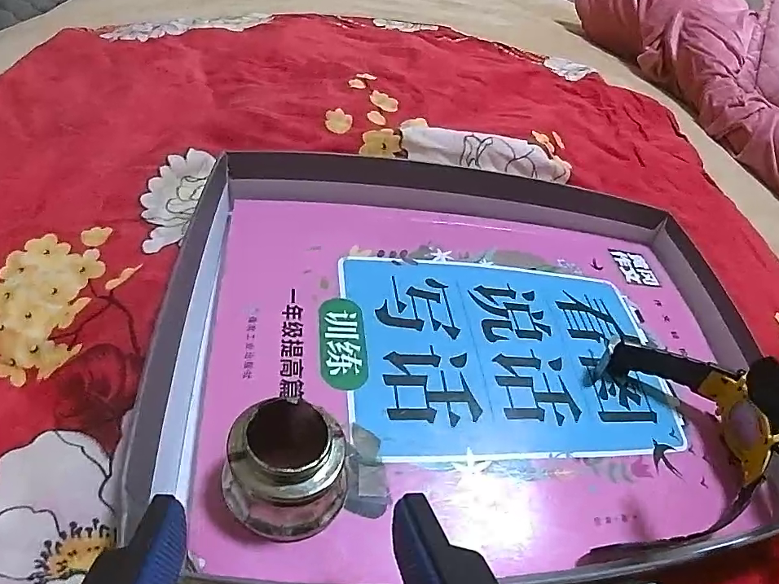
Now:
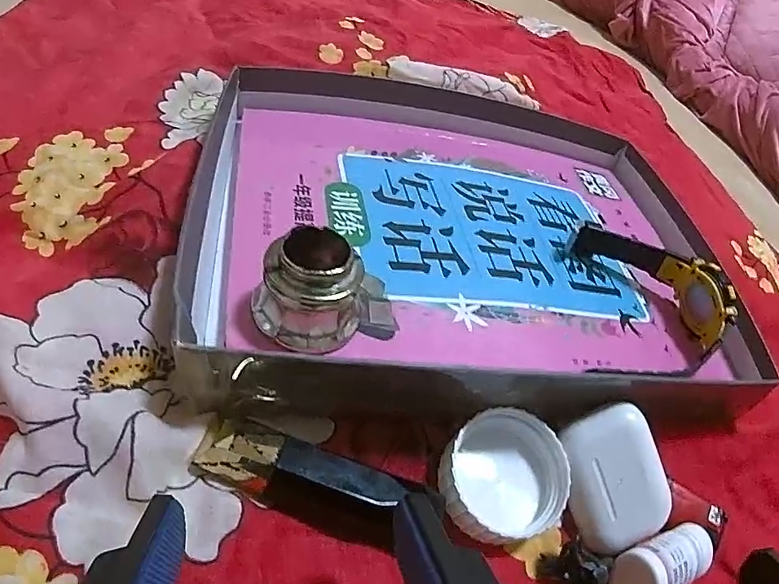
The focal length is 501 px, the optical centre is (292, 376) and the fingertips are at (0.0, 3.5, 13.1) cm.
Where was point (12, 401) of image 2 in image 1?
out of view
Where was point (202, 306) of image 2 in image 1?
[168, 478]
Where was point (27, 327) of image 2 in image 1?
out of view
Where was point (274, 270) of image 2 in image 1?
[237, 459]
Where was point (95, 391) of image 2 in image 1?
[52, 578]
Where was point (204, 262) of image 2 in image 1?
[171, 424]
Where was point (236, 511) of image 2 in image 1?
out of view
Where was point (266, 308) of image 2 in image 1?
[235, 491]
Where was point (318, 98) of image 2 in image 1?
[319, 184]
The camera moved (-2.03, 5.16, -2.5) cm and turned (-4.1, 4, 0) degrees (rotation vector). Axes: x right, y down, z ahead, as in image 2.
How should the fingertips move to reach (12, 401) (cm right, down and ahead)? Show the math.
Match in image 1: out of view, so can't triangulate
Depth by eye ≈ 15.1 cm
Right of the camera ≈ -9.5 cm
Down from the camera ≈ 0.9 cm
From the fingertips = (right, down, depth) - fingertips = (-9.5, 0.9, 15.1) - (0.0, 3.5, 13.1) = (-9.5, -2.6, 2.0) cm
Would closing now pinch that exact spot? no
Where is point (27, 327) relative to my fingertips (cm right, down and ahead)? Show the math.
Match in image 1: out of view, so can't triangulate
Depth by eye ≈ 17.2 cm
Right of the camera ≈ -10.2 cm
Down from the camera ≈ -1.9 cm
From the fingertips = (right, down, depth) - fingertips = (-10.2, -1.9, 17.2) - (0.0, 3.5, 13.1) = (-10.2, -5.4, 4.1) cm
Would closing now pinch that exact spot? no
